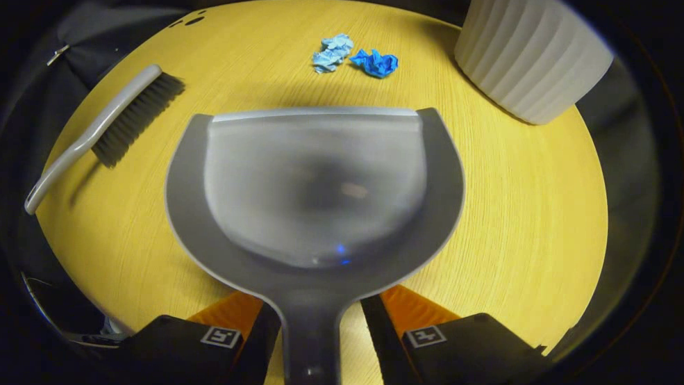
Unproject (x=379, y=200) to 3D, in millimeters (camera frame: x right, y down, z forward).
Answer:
(28, 7, 162)

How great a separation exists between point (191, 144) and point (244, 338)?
158 millimetres

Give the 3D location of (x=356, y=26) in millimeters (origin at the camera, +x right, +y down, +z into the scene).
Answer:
(32, -293, 254)

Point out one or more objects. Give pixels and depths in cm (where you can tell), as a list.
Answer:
- grey dustpan (315, 183): 16.4 cm
- white ribbed garbage bin (527, 59)
- small grey broom (110, 121)
- yellow desktop (520, 218)

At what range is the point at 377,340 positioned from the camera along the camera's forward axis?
8.7cm

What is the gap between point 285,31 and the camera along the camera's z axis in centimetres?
24.2

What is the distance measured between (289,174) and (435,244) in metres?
0.116

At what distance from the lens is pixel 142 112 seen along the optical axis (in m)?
0.152

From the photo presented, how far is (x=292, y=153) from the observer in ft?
0.552

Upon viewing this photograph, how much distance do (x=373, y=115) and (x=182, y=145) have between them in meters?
0.154

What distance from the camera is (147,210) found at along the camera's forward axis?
0.465 feet

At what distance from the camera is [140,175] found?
152mm

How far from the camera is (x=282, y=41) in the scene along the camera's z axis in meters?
0.230

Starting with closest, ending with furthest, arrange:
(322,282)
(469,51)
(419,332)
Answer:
(419,332) → (322,282) → (469,51)

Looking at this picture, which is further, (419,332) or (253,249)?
(253,249)

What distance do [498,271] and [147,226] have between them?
1.012 ft

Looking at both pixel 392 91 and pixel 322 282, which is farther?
pixel 392 91

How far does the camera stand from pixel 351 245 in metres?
0.152
